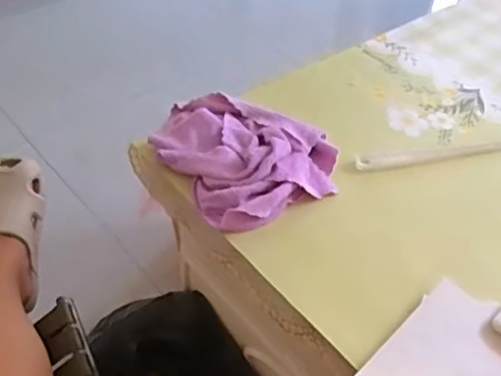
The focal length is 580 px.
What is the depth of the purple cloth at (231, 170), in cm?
70.9
